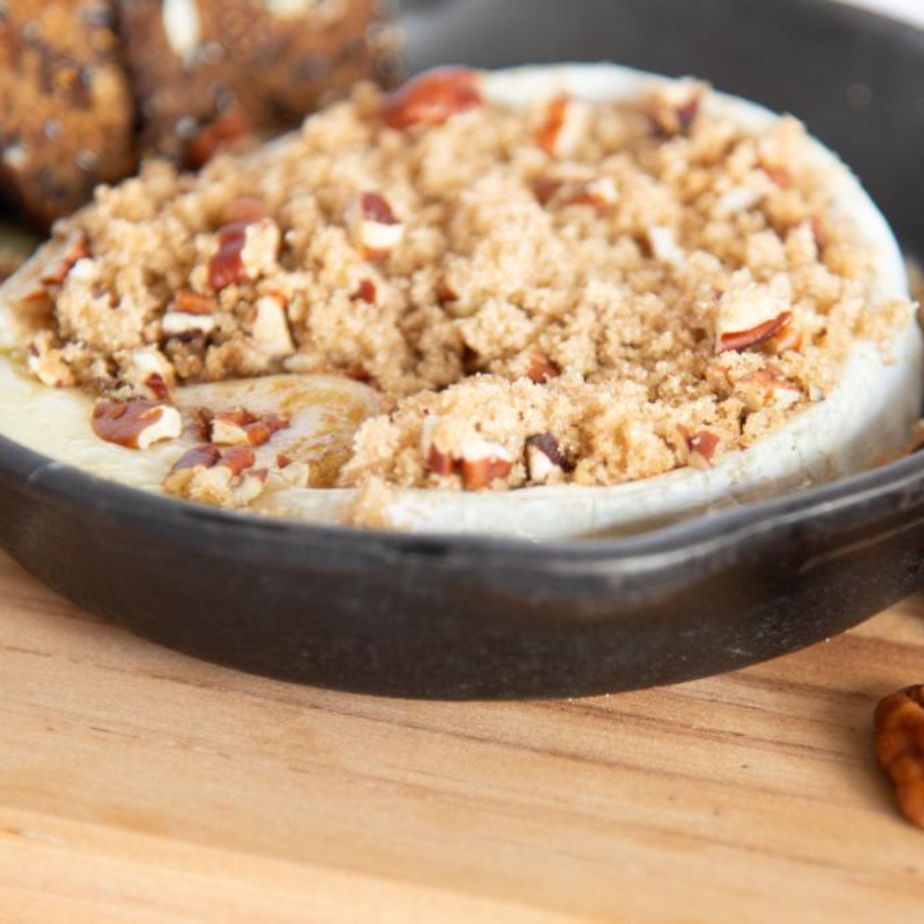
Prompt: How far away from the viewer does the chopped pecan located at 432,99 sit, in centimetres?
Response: 29.0 centimetres

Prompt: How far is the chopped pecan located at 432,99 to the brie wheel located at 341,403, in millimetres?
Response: 60 millimetres

